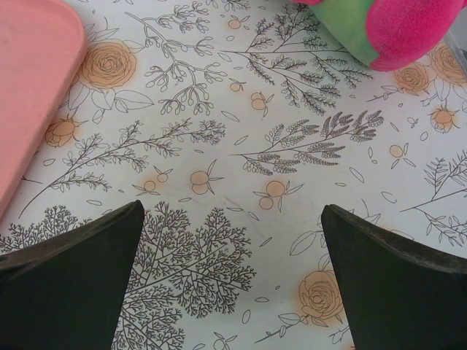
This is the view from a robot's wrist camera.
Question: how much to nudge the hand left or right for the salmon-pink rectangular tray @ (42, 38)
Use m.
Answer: It comes to 0.130m to the left.

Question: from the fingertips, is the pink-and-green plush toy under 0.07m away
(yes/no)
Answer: No

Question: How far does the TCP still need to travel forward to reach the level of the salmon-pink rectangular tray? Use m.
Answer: Around 0.113m forward.

